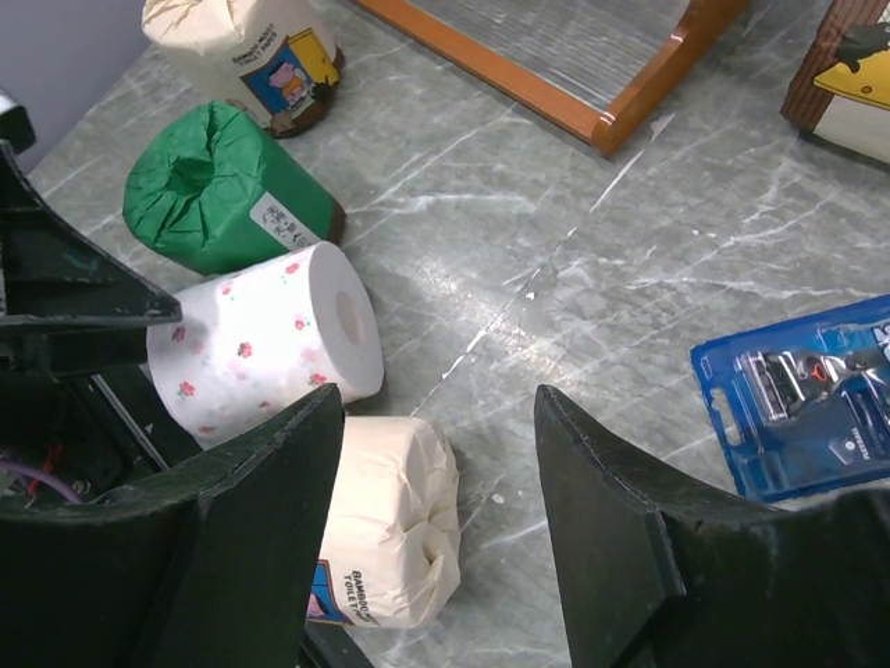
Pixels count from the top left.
- Would turning the camera to the left make the white roll @ <280, 327> drift toward the edge of the frame?
- no
- Sweeping your eyes across this photo in one direction, from which side, left or right, should you start so that the cream-wrapped roll @ <387, 571> is seen before the blue packet @ <796, 390>?
- left
- Would shoving the blue packet @ <796, 390> rightward bring it closer to the middle of the picture?
- no
- Which side edge of the frame is the white roll @ <280, 327> farthest from: right or left?
- right
- From the camera's perspective, should a hand pushing the green roll @ <217, 198> sideways toward the gripper start on its right or left side?
- left
- Which half of the frame is the better place to drop a tool that must not touch the green roll @ <217, 198>, left or right?
- right
